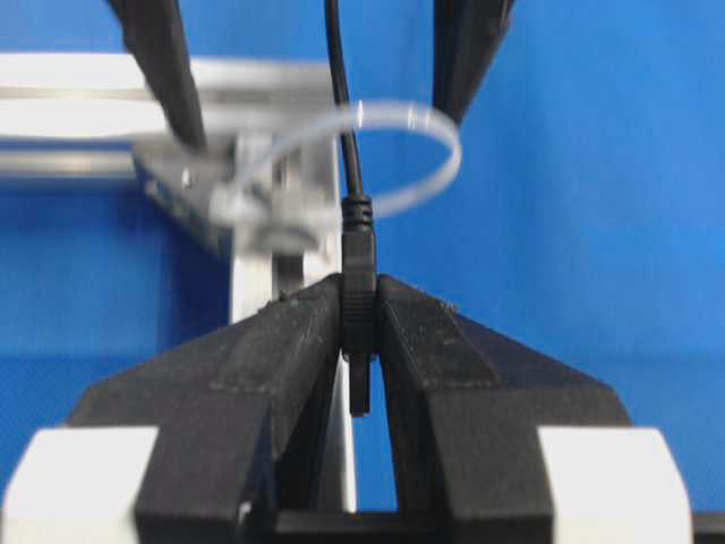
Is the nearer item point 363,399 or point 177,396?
point 177,396

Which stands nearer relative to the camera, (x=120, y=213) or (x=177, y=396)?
(x=177, y=396)

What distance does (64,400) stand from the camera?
0.633 ft

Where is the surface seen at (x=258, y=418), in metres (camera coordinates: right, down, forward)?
(-0.009, 0.015, 0.072)

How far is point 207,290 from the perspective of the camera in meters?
0.213

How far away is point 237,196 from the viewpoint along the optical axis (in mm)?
185

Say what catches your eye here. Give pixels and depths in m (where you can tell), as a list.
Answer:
- slim black plug (358,283): 0.151 m
- wire (344,125)

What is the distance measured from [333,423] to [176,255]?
7.7 centimetres

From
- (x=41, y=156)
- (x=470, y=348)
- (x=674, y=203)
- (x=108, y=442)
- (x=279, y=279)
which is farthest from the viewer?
(x=674, y=203)

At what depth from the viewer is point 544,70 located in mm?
272

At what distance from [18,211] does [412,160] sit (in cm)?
12.6

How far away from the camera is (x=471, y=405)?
0.074 meters

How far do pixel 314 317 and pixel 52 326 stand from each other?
117 millimetres

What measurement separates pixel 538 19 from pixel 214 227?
167mm

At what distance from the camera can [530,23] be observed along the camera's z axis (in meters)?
0.284

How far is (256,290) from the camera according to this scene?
186 millimetres

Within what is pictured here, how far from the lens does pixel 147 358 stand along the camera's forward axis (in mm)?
201

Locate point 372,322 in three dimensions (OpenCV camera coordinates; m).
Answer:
(0.005, 0.012, 0.151)
